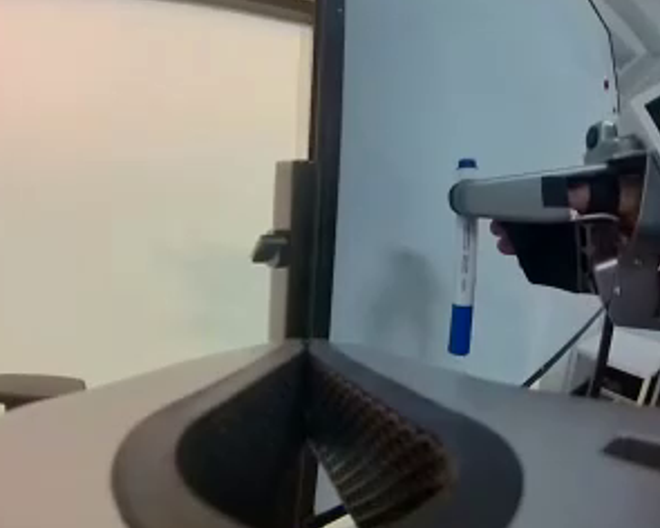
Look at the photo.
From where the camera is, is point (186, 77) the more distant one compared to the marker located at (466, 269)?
Yep.
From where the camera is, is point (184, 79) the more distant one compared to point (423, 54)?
Yep.
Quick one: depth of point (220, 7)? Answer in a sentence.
Relative to the camera, point (220, 7) sits at a depth of 83.3 centimetres.
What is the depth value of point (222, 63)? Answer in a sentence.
Point (222, 63) is at a depth of 88.8 centimetres.
